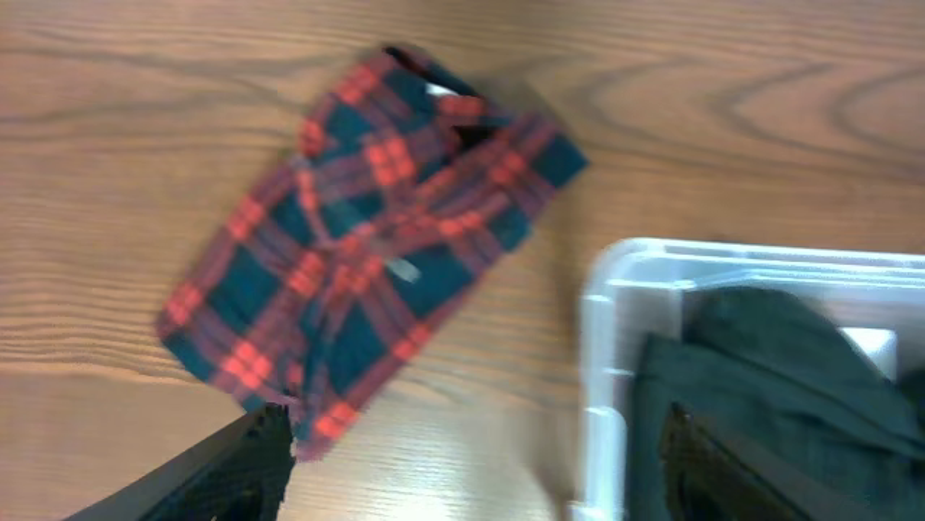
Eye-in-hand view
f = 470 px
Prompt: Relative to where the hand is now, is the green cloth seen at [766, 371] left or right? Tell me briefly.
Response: It's right for the green cloth seen at [766, 371].

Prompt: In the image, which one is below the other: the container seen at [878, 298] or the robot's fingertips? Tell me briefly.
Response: In the image, the robot's fingertips are below the container seen at [878, 298].

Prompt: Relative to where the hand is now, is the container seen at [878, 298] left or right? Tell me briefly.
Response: It's right for the container.

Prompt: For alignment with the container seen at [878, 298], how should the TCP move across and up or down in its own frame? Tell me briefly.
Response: The gripper should go 309 millimetres right and 106 millimetres down.

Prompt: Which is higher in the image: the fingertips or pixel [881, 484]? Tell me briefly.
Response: In the image, the fingertips appear higher than pixel [881, 484].

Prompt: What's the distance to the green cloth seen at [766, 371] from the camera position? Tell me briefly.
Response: 328 millimetres.

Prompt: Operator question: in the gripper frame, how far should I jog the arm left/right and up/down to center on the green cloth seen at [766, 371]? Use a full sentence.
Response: It's 212 millimetres right and 142 millimetres down in the gripper's frame.

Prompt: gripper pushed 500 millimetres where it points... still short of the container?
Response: No

